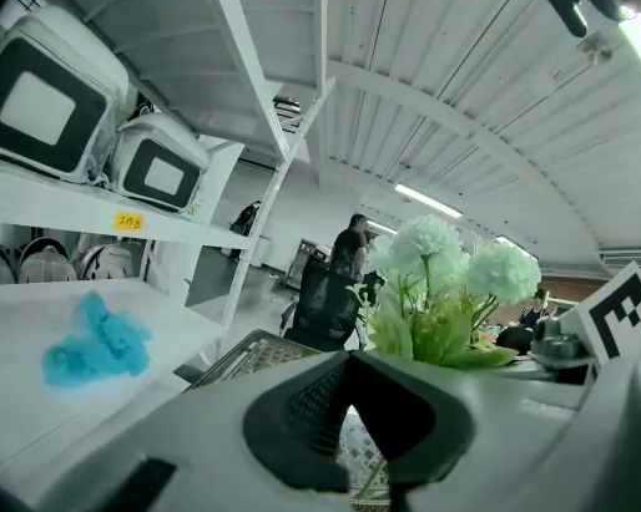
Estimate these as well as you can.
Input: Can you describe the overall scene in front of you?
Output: This is a large indoor space with a ribbed, arched ceiling and long bright lights. Tall white shelving holding bags stands on one side, and there is a bunch of flowers near the gripper. A person is standing in the background near a dark chair.
Input: depth of the flowers at (445, 283)
Output: The flowers at (445, 283) sit about 0.12 m away.
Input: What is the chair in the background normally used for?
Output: It is normally used for sitting on.
Input: Length of the straight line joining the spot at (464, 150) and the flowers at (445, 283)?
Output: Roughly 2.69 m in a straight line.
Input: If you measured from the camera, would the spot at (298, 307) or the spot at (464, 150) be closer?
Output: The spot at (298, 307) is the nearer one.
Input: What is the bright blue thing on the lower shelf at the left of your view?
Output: A crumpled, translucent blue material
Input: i need the depth for the spot at (412, 368)
Output: Around 0.08 m.
